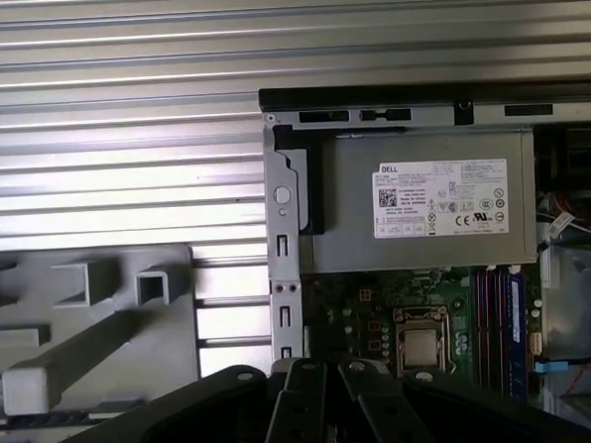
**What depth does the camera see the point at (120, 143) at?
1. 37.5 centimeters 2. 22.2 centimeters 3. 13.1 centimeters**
1

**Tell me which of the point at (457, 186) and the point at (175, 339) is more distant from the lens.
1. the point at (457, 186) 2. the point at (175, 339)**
2

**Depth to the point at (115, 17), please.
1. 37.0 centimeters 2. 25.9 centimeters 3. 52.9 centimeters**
1

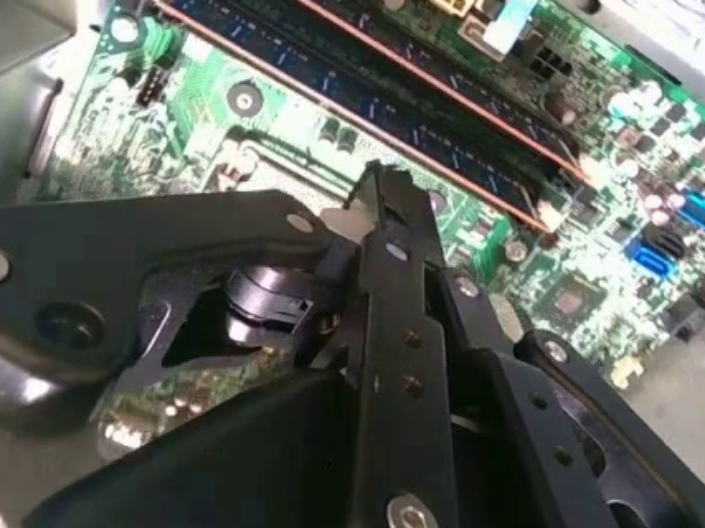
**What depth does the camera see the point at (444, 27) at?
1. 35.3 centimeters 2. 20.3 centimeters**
2

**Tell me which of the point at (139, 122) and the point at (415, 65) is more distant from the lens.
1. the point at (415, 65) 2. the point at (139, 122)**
2

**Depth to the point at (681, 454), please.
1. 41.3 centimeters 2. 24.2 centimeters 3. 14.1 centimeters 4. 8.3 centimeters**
2

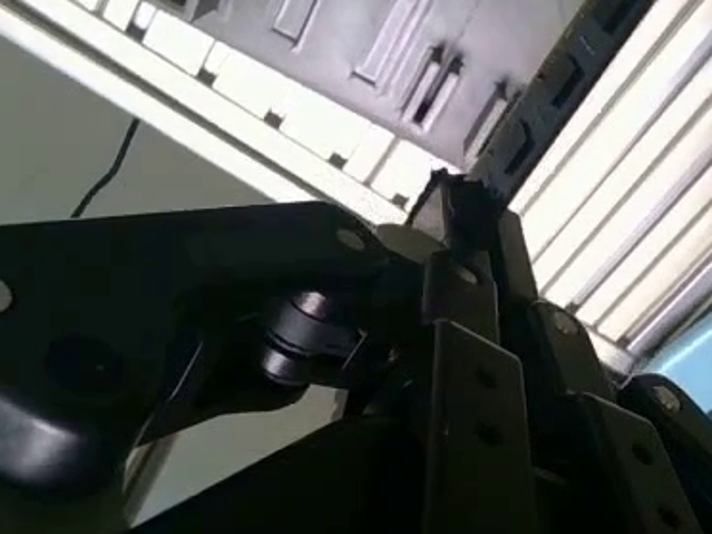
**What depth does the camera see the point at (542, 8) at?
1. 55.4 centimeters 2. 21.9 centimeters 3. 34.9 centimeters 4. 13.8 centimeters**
3

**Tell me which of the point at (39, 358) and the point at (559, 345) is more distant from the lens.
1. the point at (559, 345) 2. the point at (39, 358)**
1

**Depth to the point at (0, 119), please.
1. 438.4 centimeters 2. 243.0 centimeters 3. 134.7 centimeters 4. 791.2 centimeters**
3

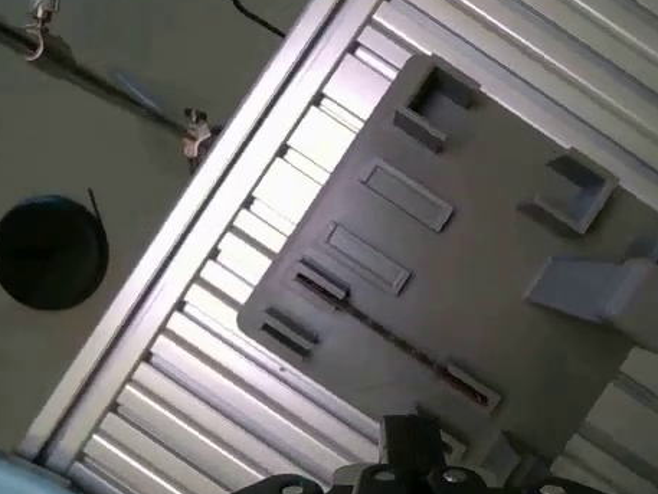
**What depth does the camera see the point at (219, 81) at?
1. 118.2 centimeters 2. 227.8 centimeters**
1

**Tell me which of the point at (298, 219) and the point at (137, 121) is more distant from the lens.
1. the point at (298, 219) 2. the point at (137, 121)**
2

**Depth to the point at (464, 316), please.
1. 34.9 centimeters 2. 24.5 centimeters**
1

